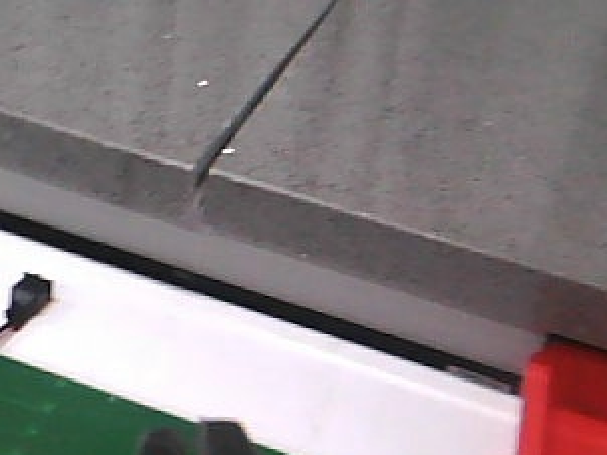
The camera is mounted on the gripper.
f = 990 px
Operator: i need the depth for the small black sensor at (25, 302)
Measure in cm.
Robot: 58.0 centimeters
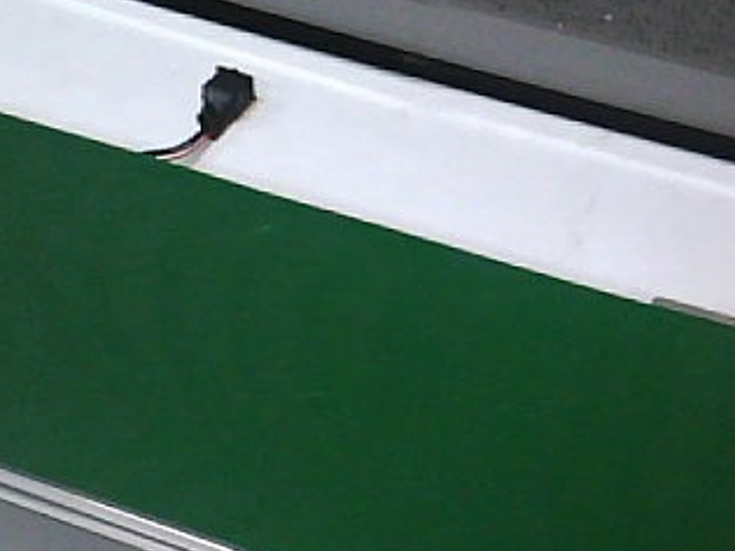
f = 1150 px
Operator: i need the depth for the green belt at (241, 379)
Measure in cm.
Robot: 39.5 centimeters
